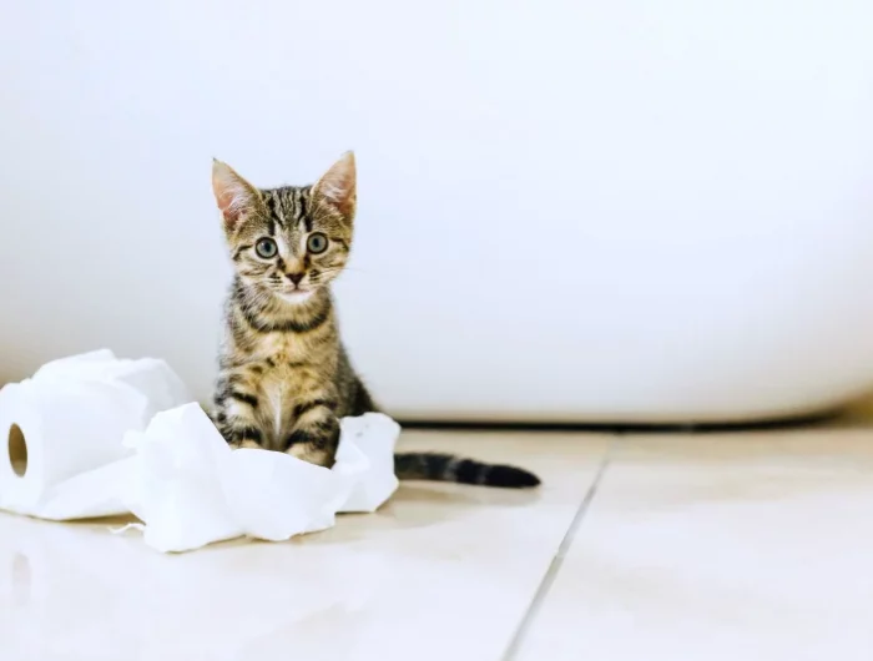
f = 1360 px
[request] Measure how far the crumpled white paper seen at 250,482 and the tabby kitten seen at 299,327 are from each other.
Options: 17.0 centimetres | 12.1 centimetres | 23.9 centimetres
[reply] 12.1 centimetres
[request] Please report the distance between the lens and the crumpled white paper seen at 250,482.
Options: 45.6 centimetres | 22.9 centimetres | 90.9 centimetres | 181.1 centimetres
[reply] 90.9 centimetres
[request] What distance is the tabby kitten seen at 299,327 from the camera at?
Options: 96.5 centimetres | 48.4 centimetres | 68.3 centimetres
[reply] 96.5 centimetres
